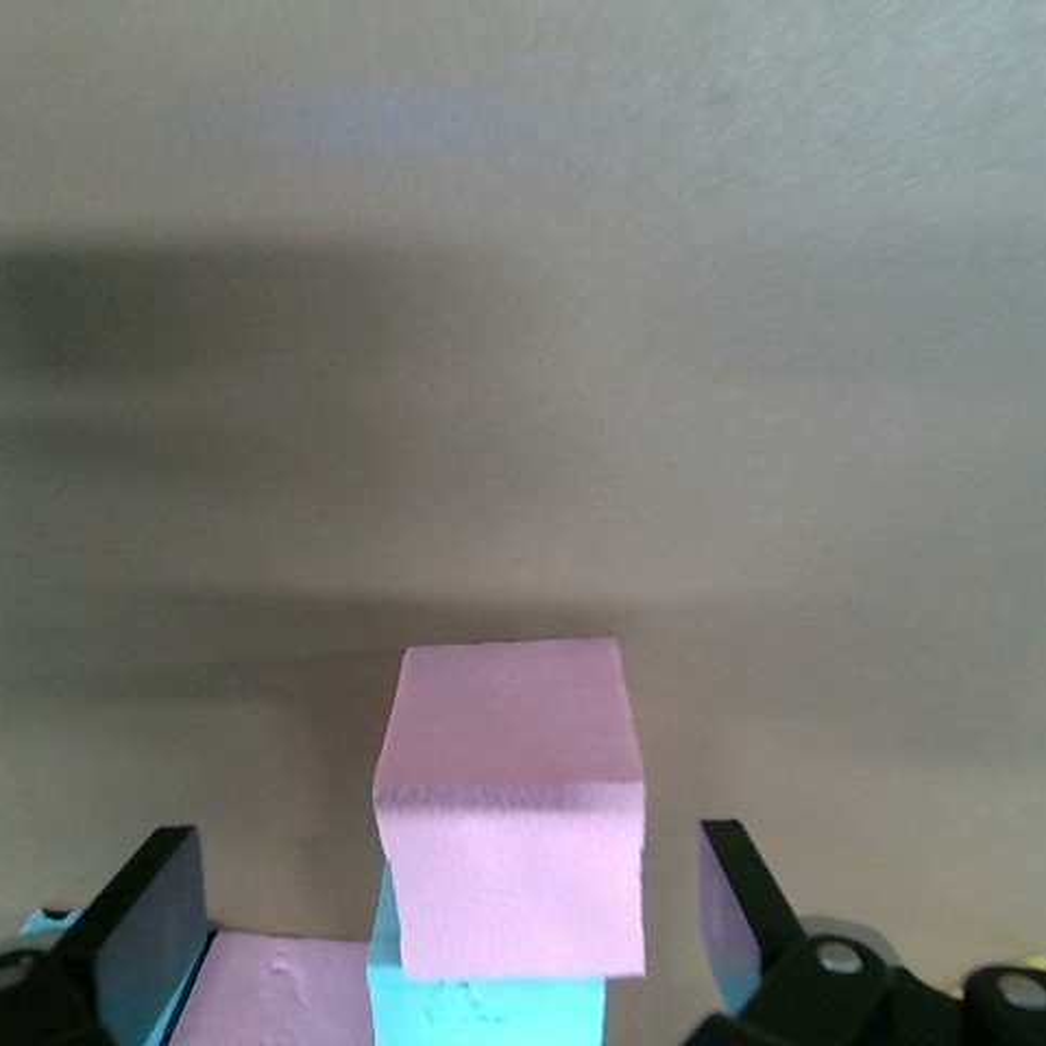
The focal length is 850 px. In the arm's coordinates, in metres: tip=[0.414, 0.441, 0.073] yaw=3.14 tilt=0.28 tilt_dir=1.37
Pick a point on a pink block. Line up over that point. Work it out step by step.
Pink block: pixel (513, 807)
Going straight down, the gripper lands at: (462, 772)
Gap right in the image ≈ 0.011 m
Gap up in the image ≈ -0.004 m
Image right, in the arm's axes = (cos(yaw), sin(yaw)) = (cos(3.14), sin(3.14)) = (-1.000, 0.002)
Image up, in the arm's axes = (-sin(yaw), cos(yaw)) = (-0.002, -1.000)
Move = gap right × image right + gap up × image up = 0.011 × (-1.000, 0.002) + (-0.004) × (-0.002, -1.000) = (-0.011, 0.004) m
Goal = tip + move = (0.414, 0.441) + (-0.011, 0.004) = (0.403, 0.445) m
Length of the move = √((-0.011)² + 0.004²) = 0.012 m
Lined up before the move (within 0.02 m)? 0.012 < 0.02, so yes
